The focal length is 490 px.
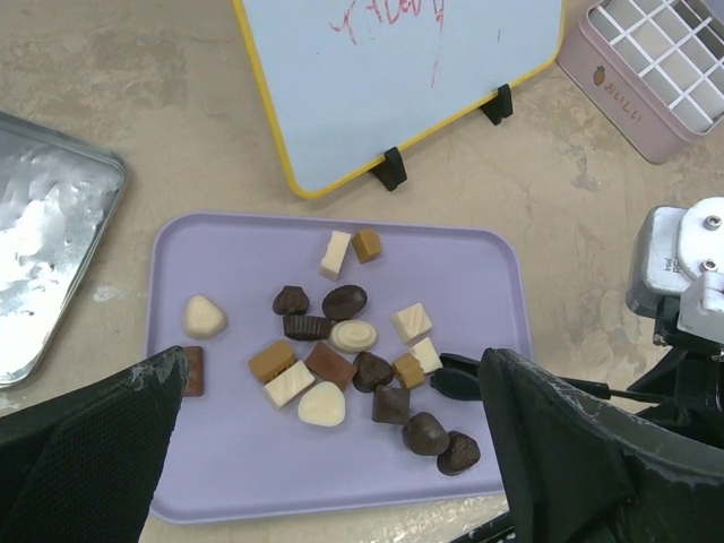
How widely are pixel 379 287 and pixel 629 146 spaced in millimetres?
351

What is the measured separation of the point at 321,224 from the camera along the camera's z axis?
40.3 centimetres

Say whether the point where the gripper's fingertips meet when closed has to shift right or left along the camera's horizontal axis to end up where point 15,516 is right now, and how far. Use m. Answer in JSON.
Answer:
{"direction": "left", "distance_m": 0.048}

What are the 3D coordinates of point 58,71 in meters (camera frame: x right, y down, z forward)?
(-0.248, -0.163, 0.399)

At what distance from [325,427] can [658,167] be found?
0.47 m

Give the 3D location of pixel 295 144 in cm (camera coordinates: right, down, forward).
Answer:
(-4.9, -9.3, 35.9)

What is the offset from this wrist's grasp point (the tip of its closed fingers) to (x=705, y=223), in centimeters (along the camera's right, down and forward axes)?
(13.3, -4.4, 2.9)

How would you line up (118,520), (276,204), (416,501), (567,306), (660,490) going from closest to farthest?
(660,490)
(118,520)
(416,501)
(276,204)
(567,306)

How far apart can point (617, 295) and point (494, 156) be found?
0.595 ft

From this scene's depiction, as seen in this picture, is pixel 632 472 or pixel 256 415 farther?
pixel 256 415

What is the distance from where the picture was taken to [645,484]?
7.0cm

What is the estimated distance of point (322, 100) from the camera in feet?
1.17

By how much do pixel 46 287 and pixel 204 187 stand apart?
0.14 meters

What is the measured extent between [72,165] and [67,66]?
9.6cm

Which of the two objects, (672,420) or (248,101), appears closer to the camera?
(672,420)

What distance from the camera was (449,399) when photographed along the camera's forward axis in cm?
38.9

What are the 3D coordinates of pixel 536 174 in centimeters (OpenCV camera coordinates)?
(17.8, -9.8, 49.1)

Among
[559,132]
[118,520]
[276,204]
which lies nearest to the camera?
[118,520]

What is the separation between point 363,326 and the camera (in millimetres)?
376

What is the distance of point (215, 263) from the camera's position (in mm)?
377

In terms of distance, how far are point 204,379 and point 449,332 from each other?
198 millimetres

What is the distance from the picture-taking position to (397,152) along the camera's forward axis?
0.41 meters

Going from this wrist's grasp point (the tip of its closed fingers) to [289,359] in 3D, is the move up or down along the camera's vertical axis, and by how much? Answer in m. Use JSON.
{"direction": "down", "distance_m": 0.037}

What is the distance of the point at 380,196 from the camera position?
1.431 ft

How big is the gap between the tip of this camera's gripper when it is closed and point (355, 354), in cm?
23.7

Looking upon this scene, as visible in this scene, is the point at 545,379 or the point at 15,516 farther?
the point at 545,379

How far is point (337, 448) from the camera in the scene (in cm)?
35.6
